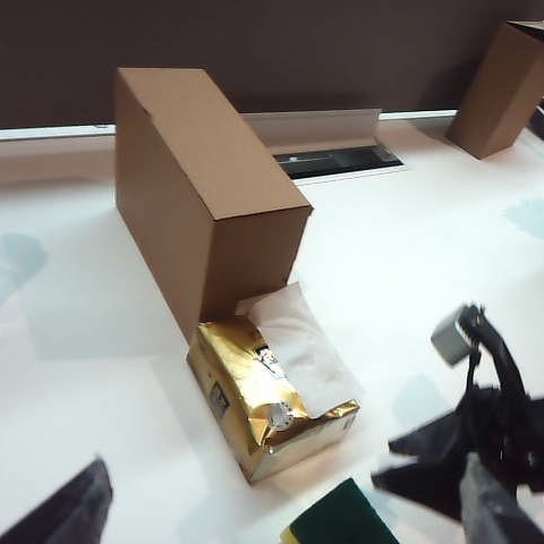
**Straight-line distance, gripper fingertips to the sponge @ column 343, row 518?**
34.7 cm

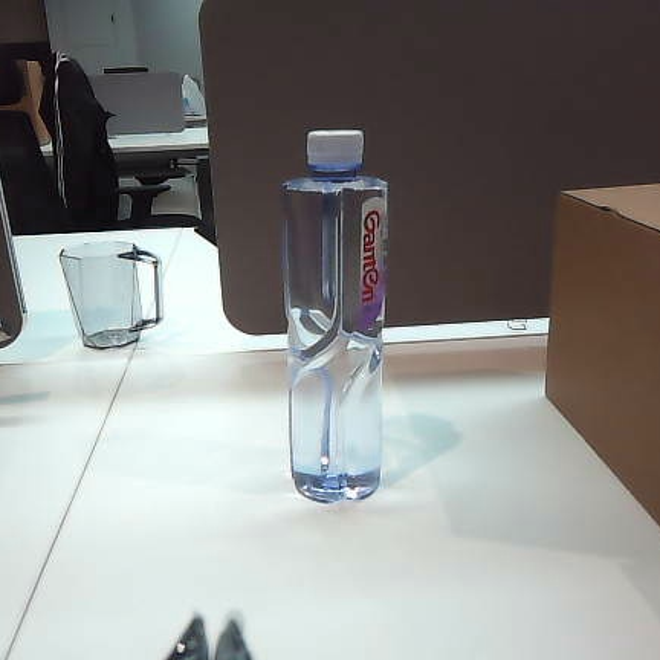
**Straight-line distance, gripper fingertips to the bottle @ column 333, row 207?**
32.6 cm

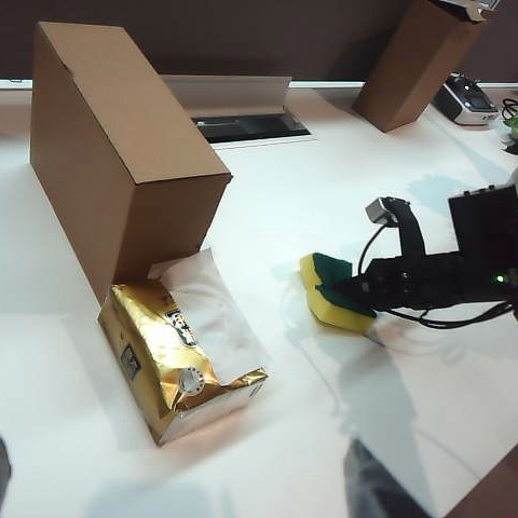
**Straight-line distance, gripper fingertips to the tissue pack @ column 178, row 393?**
30.8 cm

